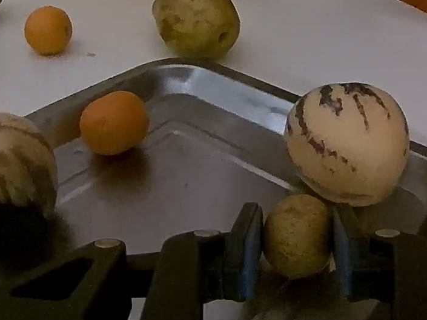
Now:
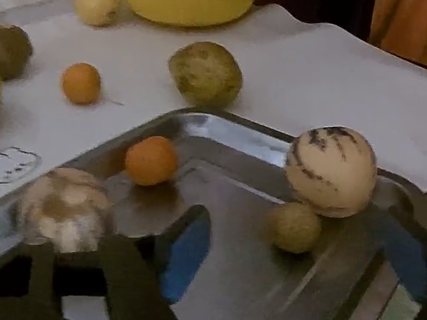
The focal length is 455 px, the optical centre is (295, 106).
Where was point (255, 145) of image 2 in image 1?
[249, 106]
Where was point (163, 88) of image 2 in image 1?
[146, 38]
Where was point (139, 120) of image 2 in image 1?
[111, 73]
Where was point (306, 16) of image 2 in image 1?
out of view
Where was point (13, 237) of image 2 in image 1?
out of view
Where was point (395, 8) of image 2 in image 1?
out of view
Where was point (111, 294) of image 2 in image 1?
on the gripper
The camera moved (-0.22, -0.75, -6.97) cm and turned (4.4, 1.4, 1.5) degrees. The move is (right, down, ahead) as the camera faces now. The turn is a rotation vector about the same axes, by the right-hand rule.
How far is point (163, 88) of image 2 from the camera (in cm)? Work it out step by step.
In image 1: (146, 38)
Lens distortion: too large to triangulate
Estimated depth ≈ 39.3 cm
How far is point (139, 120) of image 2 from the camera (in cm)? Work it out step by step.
In image 1: (111, 73)
Lens distortion: too large to triangulate
Estimated depth ≈ 34.2 cm
